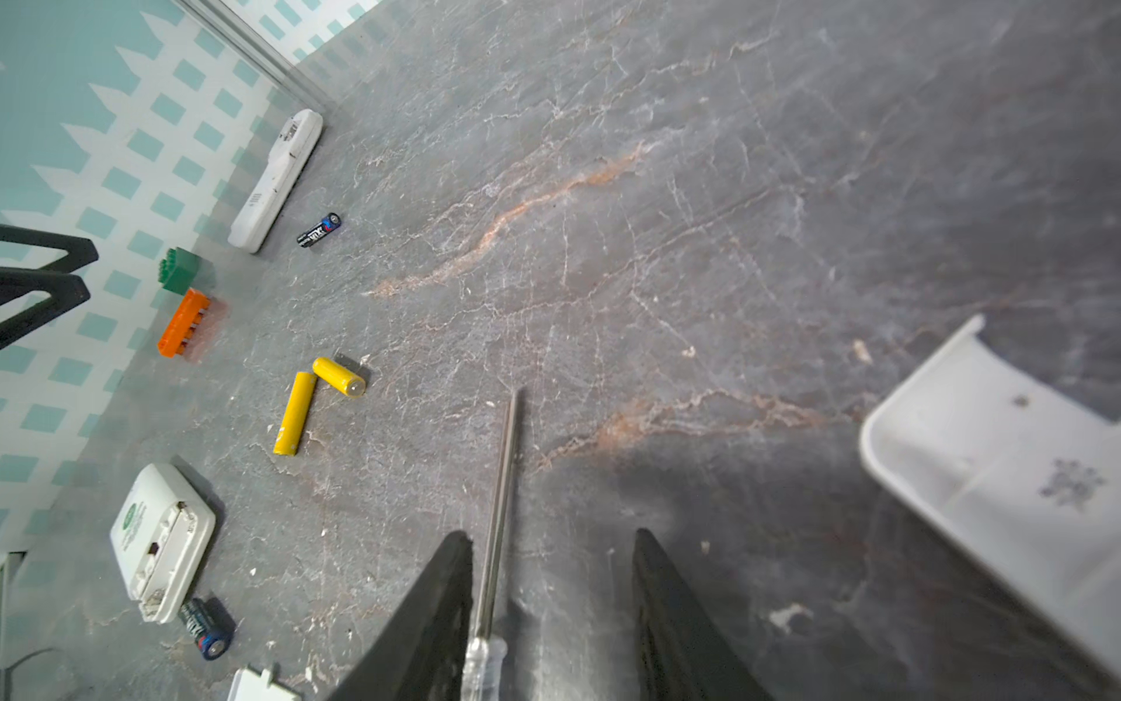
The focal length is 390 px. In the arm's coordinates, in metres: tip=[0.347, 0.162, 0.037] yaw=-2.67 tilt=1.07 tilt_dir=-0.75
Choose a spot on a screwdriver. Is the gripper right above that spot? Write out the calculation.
Screwdriver: at (484, 658)
Where the gripper would land: (591, 560)
Gap right in the picture ≈ -0.035 m
Gap up in the picture ≈ -0.024 m
Picture right, in the arm's axes = (cos(yaw), sin(yaw)) = (cos(-2.67), sin(-2.67)) = (-0.891, -0.454)
Picture up, in the arm's axes = (-sin(yaw), cos(yaw)) = (0.454, -0.891)
Move = gap right × picture right + gap up × picture up = -0.035 × (-0.891, -0.454) + (-0.024) × (0.454, -0.891) = (0.020, 0.037) m
Target = tip + move = (0.347, 0.162) + (0.020, 0.037) = (0.367, 0.199) m
Length of the move = √(0.020² + 0.037²) = 0.042 m
Lined up (within 0.02 m)? 0.042 ≥ 0.02, so no
